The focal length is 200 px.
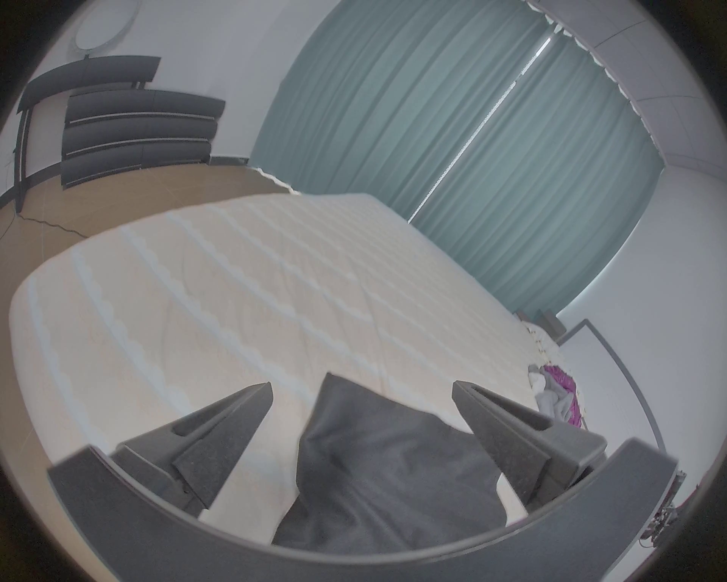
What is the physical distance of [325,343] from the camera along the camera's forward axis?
0.235 metres

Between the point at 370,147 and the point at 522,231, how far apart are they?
1374mm

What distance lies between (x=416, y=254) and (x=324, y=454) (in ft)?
2.398

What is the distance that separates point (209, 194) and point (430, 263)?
1.382m

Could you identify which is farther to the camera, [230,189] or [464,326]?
[230,189]

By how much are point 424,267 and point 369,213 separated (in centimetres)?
35.8

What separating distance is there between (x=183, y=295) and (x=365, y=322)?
0.244m

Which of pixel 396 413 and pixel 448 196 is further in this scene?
pixel 448 196

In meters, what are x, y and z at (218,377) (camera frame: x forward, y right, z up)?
(0.140, -0.127, -0.076)

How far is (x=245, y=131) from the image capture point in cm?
128.5

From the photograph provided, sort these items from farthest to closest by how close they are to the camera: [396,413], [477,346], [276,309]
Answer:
1. [477,346]
2. [276,309]
3. [396,413]

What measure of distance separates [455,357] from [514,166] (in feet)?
5.112

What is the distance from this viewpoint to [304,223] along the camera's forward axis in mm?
427

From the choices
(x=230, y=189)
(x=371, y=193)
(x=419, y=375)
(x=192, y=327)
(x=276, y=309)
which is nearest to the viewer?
(x=192, y=327)

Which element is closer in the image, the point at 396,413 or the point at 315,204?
the point at 396,413

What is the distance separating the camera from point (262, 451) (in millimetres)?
119

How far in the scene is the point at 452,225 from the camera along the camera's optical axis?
1415mm

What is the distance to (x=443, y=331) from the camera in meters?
0.430

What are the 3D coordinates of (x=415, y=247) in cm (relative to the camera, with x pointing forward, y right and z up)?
(83.2, 22.9, 19.0)

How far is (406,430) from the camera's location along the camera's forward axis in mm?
186

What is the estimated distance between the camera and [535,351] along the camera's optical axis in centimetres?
91.8

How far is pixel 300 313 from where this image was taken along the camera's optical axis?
24.6 cm

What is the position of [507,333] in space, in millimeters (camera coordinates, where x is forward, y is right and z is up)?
(785, 680, -199)
